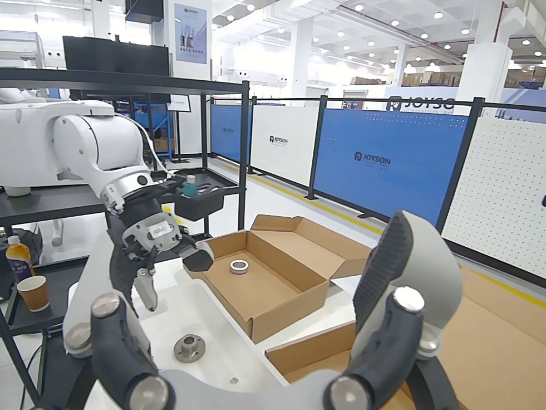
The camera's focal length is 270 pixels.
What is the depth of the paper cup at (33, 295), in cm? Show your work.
True span ≈ 10.0 cm
Endpoints: (31, 277), (35, 311)
Span in the image = √((35 - 31)² + (311 - 277)²) = 34 px
Depth = focal length × true span / span in the image = 270 × 10.0 / 34 = 79.4 cm
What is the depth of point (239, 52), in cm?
584.8
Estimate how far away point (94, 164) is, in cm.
34.5
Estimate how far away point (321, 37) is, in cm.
565.2
